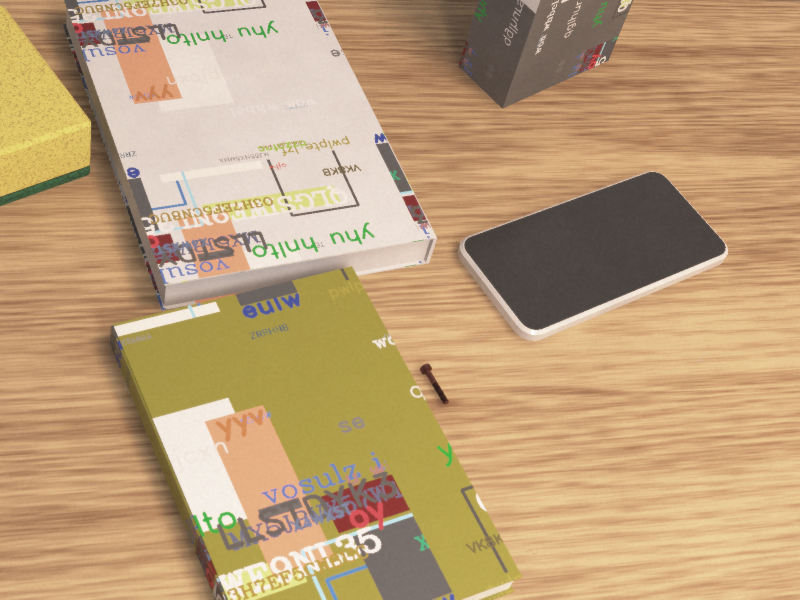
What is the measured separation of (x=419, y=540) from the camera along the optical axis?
23.10 inches

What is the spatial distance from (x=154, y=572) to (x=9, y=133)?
0.229m

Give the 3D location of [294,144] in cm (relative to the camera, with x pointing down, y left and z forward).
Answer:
(-8.2, 5.5, 71.3)

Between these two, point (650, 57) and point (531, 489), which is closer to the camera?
point (531, 489)

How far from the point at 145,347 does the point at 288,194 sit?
4.65 inches

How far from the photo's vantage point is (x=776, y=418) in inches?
27.11

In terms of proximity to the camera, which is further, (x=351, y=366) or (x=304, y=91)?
(x=304, y=91)

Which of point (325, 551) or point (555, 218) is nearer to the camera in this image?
point (325, 551)

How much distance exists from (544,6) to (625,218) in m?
0.124

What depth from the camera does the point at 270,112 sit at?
2.375ft

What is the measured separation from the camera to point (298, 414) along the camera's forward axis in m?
0.615

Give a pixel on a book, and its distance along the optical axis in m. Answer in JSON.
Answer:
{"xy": [307, 450], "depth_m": 0.604}

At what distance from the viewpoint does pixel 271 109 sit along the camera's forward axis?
0.726 meters

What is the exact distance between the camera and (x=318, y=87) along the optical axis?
0.743 metres

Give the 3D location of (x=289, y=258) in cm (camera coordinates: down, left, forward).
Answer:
(-2.0, 5.4, 66.3)

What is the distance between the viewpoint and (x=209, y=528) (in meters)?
0.571

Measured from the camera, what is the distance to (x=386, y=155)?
2.365ft

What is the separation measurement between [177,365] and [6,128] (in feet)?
0.488
